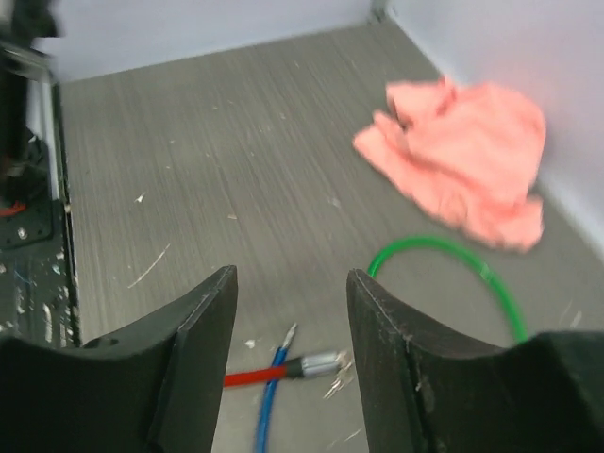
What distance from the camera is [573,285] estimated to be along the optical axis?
0.503m

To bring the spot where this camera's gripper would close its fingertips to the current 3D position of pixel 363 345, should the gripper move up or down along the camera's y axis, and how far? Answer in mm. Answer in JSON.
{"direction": "down", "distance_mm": 19}

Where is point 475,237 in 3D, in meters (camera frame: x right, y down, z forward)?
(0.258, 0.010, 0.533)

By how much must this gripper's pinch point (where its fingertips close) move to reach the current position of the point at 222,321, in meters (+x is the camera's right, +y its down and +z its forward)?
(-0.023, 0.012, -0.026)

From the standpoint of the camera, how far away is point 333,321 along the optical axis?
1.539 ft

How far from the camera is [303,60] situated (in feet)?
2.448

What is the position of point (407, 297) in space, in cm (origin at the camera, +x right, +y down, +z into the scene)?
(14.5, 8.8, 48.8)

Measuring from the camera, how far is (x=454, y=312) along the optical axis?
478mm

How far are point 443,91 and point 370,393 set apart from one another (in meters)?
0.575

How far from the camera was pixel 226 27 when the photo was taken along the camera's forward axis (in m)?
0.776

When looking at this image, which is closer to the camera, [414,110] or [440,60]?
[414,110]

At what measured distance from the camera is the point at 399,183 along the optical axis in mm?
576

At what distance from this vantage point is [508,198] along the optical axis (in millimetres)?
524

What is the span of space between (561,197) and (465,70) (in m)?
0.295

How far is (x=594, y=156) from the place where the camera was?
52.7cm

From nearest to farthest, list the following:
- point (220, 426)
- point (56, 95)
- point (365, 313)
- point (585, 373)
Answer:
point (585, 373), point (365, 313), point (220, 426), point (56, 95)

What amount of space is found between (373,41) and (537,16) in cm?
32.3

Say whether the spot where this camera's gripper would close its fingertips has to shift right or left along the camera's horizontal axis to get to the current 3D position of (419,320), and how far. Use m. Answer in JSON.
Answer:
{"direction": "right", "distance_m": 0.032}

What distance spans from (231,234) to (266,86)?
329 mm

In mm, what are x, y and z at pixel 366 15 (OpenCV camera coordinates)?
(166, -511, 873)

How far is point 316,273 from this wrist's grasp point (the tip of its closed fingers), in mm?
357

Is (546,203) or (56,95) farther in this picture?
(56,95)

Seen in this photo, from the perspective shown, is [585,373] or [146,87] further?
[146,87]

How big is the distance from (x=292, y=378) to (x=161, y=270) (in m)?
0.224

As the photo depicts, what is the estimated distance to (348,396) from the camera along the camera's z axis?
1.389 ft

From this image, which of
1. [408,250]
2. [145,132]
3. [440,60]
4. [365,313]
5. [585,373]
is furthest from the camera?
[440,60]

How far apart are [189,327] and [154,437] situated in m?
0.023
